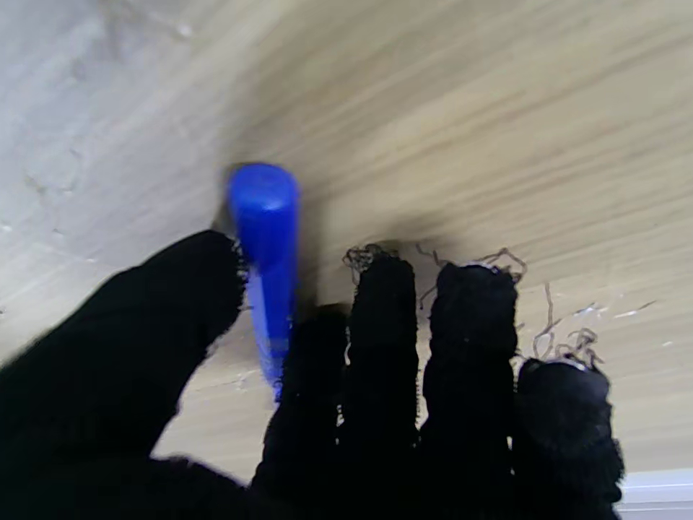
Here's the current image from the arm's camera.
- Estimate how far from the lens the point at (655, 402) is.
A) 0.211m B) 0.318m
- A) 0.211m
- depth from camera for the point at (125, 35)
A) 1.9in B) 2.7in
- B) 2.7in
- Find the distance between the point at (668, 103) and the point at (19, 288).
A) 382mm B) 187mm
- B) 187mm
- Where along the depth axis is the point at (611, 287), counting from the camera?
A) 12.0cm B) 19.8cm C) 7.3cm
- A) 12.0cm
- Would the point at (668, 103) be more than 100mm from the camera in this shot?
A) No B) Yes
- A) No
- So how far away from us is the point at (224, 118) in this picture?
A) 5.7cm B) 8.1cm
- B) 8.1cm
